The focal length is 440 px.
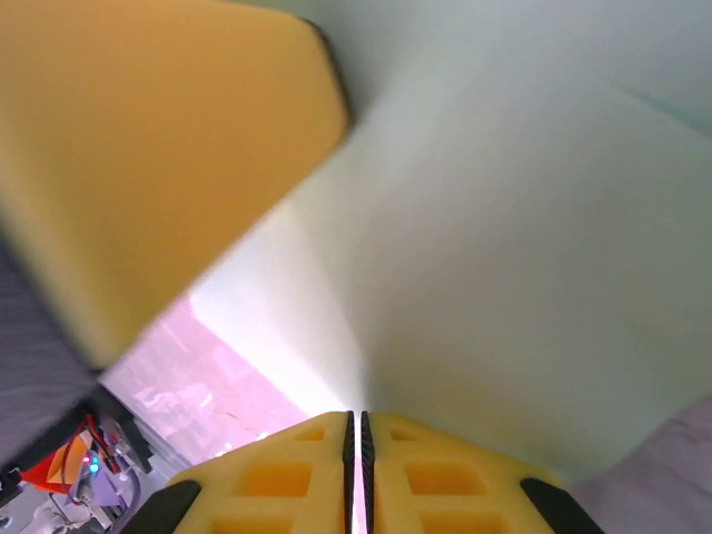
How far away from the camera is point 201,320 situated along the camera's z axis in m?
0.132

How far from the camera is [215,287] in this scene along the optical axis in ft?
0.376

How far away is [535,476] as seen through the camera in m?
0.063

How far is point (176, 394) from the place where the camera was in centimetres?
19.5

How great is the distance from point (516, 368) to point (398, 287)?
0.070ft

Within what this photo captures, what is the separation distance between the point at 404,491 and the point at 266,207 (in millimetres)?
43

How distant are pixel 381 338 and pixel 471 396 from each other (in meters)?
0.018

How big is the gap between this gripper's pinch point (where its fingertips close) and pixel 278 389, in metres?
0.036

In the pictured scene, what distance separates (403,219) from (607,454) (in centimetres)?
4.4

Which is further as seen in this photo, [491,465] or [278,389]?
[278,389]

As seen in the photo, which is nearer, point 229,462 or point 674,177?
point 674,177

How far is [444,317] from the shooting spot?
6.7 cm

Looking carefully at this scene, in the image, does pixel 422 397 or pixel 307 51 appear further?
pixel 422 397

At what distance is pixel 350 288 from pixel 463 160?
3.4 centimetres

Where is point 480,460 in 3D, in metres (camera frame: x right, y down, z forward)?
(0.020, 0.030, 0.068)

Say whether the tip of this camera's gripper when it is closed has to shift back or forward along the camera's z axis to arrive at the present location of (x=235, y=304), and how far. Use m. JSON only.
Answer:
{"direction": "forward", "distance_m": 0.019}

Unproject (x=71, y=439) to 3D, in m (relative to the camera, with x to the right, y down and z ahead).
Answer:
(-0.222, 0.137, 0.345)

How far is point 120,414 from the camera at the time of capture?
0.308 metres

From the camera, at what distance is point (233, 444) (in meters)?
0.176

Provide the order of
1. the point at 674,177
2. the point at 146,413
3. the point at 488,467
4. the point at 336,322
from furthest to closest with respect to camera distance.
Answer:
the point at 146,413 → the point at 336,322 → the point at 488,467 → the point at 674,177

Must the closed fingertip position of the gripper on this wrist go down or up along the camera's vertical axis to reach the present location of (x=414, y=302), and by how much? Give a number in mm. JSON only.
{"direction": "up", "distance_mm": 30}

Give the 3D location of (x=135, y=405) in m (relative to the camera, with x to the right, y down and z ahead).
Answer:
(-0.137, 0.087, 0.277)

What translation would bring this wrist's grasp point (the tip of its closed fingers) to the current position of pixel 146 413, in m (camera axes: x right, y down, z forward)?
(-0.127, 0.054, 0.174)

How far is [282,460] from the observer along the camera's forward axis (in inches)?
2.75

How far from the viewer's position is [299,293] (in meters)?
0.090

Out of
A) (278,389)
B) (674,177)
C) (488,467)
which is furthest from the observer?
(278,389)

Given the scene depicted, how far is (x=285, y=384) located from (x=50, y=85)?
0.311 feet
